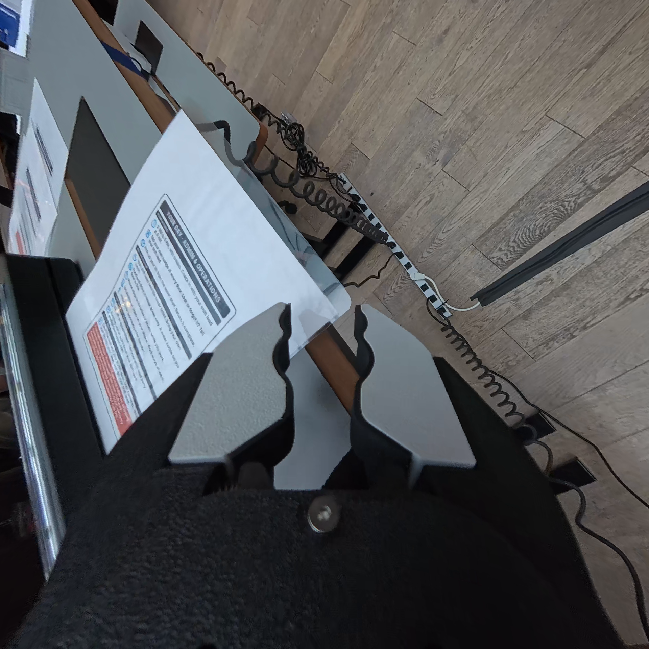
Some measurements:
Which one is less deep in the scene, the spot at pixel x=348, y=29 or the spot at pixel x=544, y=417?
the spot at pixel x=544, y=417
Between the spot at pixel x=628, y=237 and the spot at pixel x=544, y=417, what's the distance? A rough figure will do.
26 inches
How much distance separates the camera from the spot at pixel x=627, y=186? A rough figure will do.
35 inches
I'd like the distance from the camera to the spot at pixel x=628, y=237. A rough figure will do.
35 inches
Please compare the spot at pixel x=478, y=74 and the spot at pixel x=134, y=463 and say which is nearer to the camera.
the spot at pixel x=134, y=463
